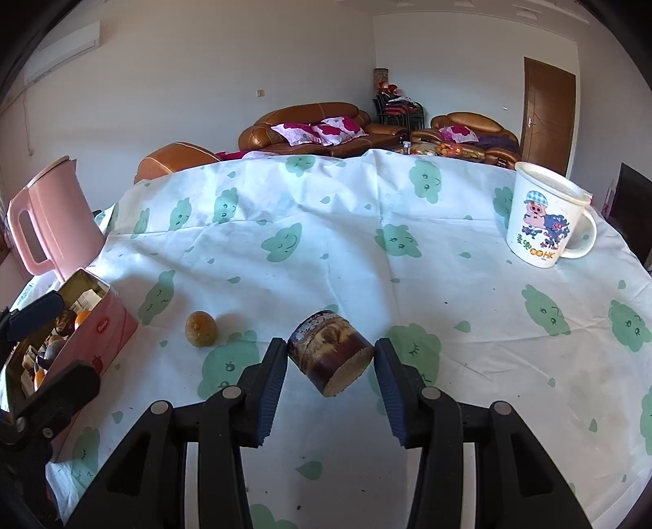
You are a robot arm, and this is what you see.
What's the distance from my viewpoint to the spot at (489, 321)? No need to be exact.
0.16 metres.
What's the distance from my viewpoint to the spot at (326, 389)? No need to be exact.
0.10 metres.
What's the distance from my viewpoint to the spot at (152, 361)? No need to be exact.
0.16 metres.
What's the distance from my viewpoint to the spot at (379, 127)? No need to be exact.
2.90 metres.
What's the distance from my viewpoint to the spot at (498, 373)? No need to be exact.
0.13 metres.
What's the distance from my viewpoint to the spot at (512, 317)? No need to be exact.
0.16 metres.
